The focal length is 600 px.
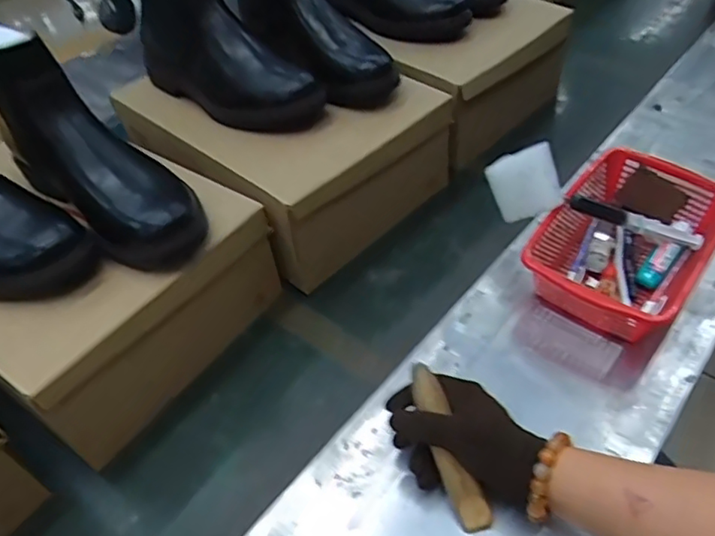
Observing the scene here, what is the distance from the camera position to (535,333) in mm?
584

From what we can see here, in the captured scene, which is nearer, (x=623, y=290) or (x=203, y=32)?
(x=623, y=290)

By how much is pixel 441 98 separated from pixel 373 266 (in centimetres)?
21.2

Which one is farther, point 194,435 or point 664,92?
point 664,92

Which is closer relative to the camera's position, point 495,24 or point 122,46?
point 495,24

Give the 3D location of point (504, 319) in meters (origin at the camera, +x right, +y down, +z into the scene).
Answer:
(0.149, 0.052, 0.595)

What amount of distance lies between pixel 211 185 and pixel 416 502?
1.181ft

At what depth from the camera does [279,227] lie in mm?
602

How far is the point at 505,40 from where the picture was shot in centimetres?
81.1

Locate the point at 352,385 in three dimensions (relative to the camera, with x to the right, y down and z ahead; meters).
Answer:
(-0.004, 0.112, 0.571)

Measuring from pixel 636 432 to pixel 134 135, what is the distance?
661 millimetres

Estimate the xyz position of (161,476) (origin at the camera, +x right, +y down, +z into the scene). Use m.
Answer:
(-0.176, 0.189, 0.553)

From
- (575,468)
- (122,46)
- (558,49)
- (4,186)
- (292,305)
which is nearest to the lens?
(575,468)

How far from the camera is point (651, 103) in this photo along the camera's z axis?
831 mm

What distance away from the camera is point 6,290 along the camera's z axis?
1.741 ft

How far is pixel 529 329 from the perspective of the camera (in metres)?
0.59

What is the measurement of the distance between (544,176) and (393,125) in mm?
193

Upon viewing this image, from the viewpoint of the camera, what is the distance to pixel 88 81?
3.308 ft

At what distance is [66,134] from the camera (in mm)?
539

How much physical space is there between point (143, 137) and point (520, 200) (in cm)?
45.9

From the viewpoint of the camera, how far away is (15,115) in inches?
21.18

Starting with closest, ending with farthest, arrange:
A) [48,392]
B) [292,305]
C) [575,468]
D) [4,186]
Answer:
[575,468]
[48,392]
[4,186]
[292,305]

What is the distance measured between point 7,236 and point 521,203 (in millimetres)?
472
